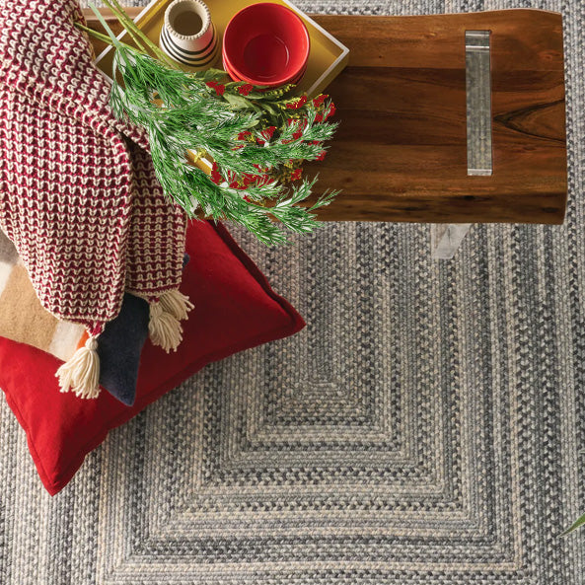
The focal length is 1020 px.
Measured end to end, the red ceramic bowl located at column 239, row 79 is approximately 0.4 feet.
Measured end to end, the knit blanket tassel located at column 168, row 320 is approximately 0.4 feet.
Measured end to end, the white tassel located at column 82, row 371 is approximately 0.4 feet.
